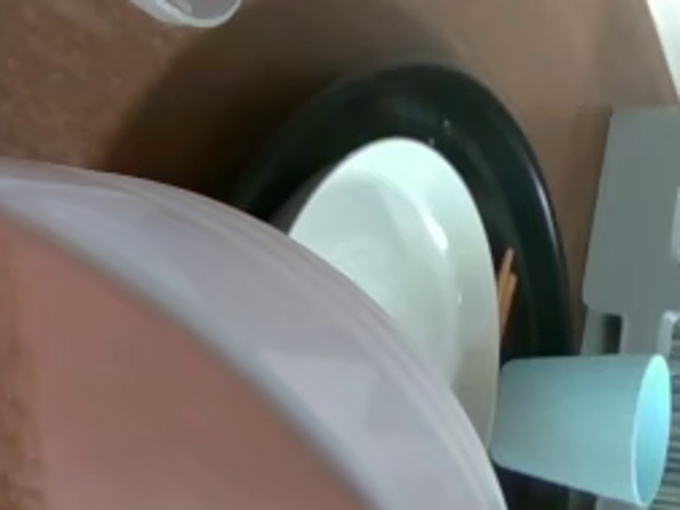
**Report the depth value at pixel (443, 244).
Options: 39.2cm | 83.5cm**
39.2cm

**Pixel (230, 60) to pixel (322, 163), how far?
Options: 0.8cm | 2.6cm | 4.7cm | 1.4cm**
4.7cm

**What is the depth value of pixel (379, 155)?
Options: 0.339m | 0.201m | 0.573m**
0.339m

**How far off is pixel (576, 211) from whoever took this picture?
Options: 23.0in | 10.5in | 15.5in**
23.0in

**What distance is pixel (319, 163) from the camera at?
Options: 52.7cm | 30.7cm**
30.7cm

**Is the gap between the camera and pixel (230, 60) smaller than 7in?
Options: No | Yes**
No

